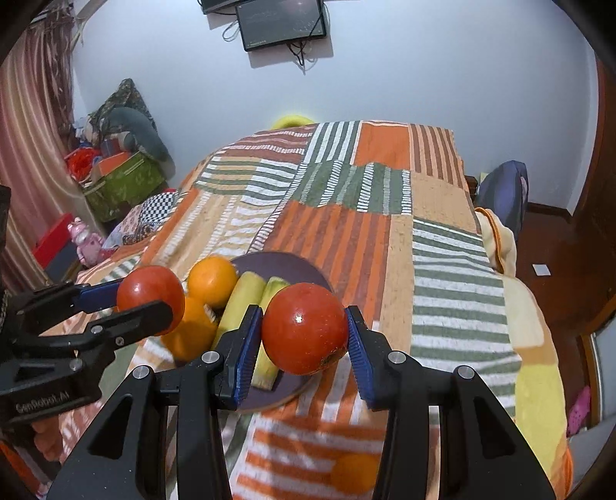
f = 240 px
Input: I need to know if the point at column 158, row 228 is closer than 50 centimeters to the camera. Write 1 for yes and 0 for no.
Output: 1
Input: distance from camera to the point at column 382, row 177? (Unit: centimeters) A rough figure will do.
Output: 39 centimeters.
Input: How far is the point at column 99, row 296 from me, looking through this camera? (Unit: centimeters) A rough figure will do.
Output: 12 centimeters.
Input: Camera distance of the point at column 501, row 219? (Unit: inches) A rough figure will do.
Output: About 35 inches.
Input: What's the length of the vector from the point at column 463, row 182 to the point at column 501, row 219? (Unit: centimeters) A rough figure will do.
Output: 86 centimeters or so.
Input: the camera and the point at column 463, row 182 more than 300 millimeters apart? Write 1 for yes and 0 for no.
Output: 1
